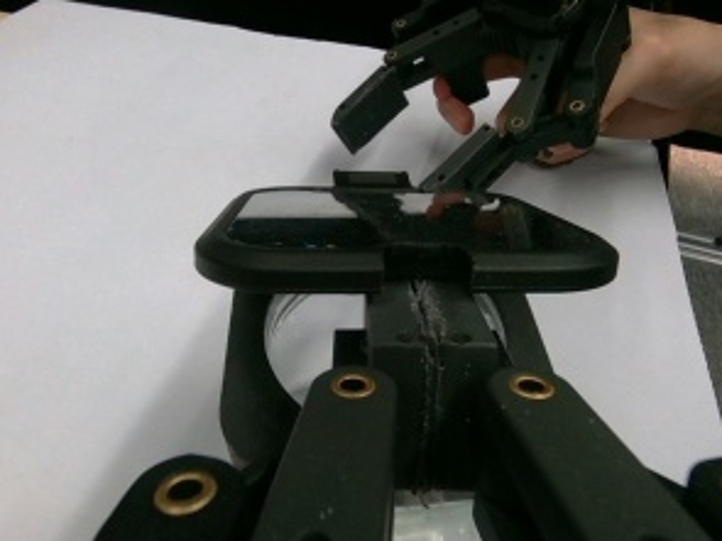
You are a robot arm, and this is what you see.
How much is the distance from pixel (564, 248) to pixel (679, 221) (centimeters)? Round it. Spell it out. one hundred thirty-two centimetres
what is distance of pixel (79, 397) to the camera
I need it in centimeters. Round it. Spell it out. twenty centimetres
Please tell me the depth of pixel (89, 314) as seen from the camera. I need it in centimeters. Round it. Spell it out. twenty-three centimetres
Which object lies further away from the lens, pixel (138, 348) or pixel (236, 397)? pixel (138, 348)
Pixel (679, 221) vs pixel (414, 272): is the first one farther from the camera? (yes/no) yes
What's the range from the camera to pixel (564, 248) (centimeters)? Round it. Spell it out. ten centimetres
